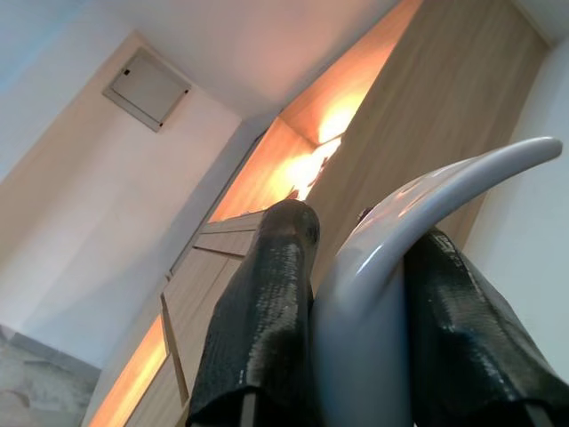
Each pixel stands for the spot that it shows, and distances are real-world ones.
Between the spot at (365, 121) and the spot at (324, 178), the distance is 19 cm.
By my estimate, the spot at (380, 93) is 93 cm from the camera.
The spot at (336, 190) has a depth from the camera of 85 cm.
A string stretched from the spot at (508, 244) to the spot at (336, 190) would measure 42 cm.
From the spot at (432, 146) to the spot at (380, 93) it is 20 cm.
The camera sees the spot at (164, 374) at a depth of 85 cm.
